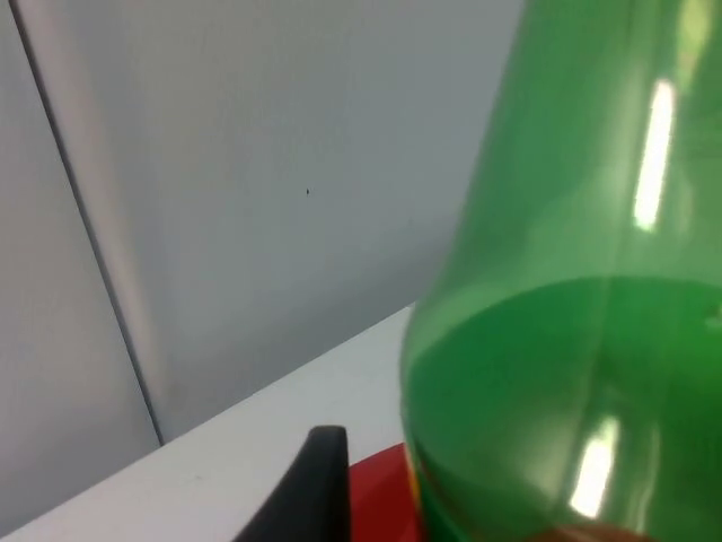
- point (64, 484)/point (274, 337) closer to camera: point (64, 484)
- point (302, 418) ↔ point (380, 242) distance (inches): 5.1
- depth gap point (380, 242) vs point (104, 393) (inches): 3.5
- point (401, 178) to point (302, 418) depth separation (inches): 3.1
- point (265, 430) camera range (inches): 12.7
